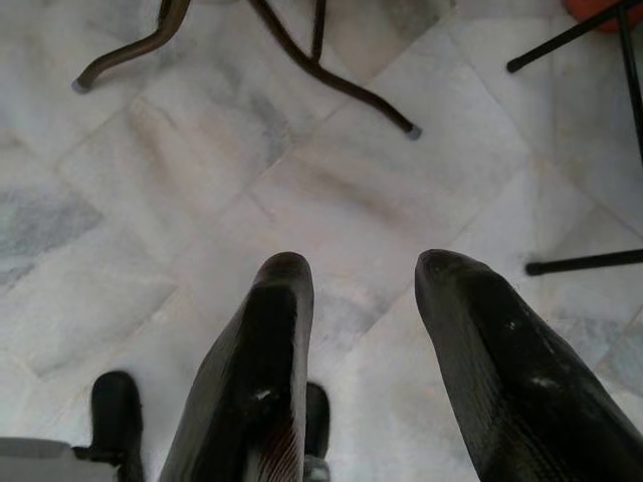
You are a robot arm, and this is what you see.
Input: Checking: how far is the spot at x=150, y=231 from the spot at x=101, y=45? In centimetres, please.
Output: 42.2 cm
Input: Would the spot at x=372, y=341 be more than 200 cm from the camera in this shot?
Output: No
Input: Give the depth of the spot at x=254, y=91 relative to the camera. In centimetres, please.
Output: 79.5 cm
Input: From where the camera is, is the spot at x=150, y=231 the more distant one compared to the spot at x=101, y=45?
Output: No
